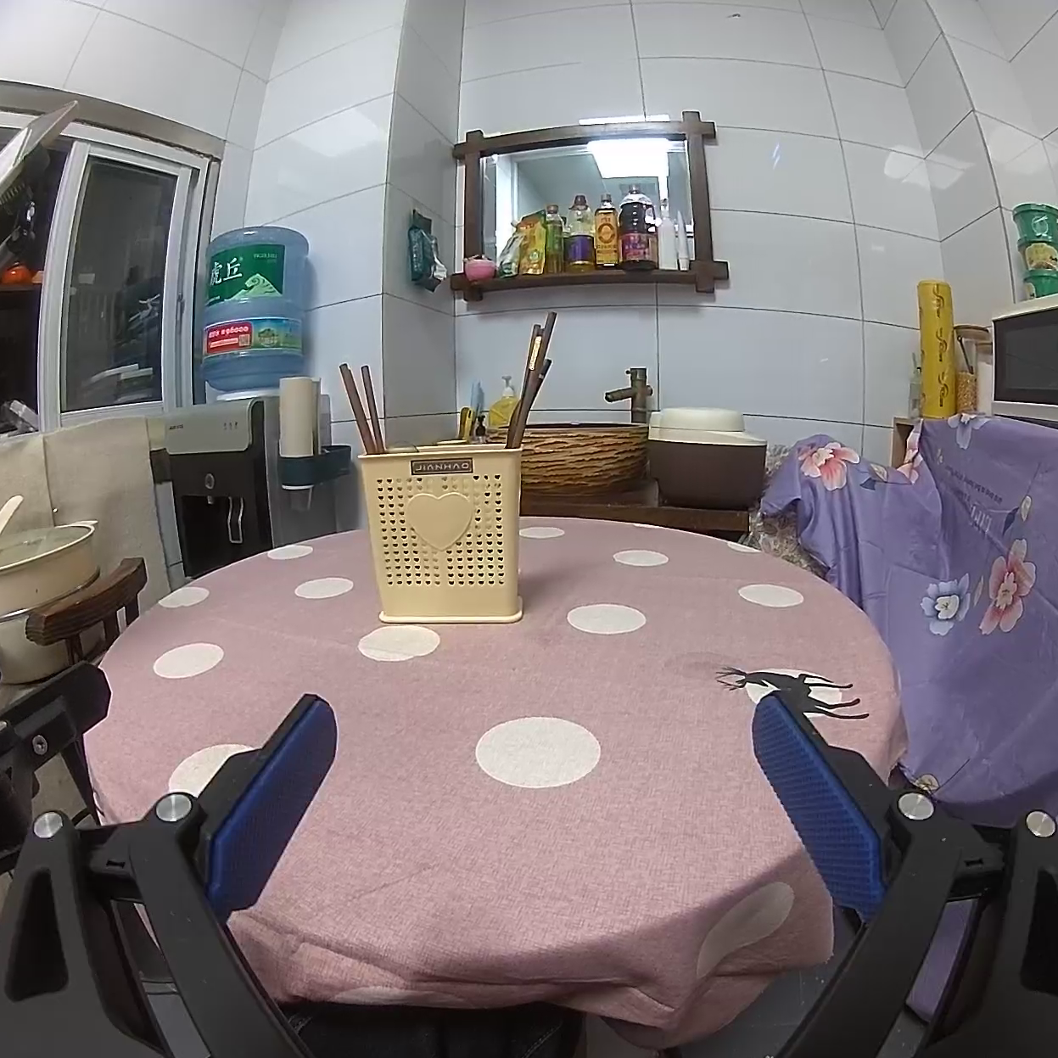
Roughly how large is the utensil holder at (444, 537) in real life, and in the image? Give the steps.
Actual size ≈ 15.9 cm
Edges: (439, 445), (439, 622)
Apparent size = 622 - 445 = 177 px
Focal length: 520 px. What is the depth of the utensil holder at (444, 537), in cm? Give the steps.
Depth = focal length × actual size / apparent size = 520 × 15.9 / 177 = 46.7 cm
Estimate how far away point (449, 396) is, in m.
1.451
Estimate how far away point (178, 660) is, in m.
0.371
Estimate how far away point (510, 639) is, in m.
0.434
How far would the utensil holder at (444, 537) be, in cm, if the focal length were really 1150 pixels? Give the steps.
Depth = focal length × actual size / apparent size = 1150 × 15.9 / 177 = 103.3 cm
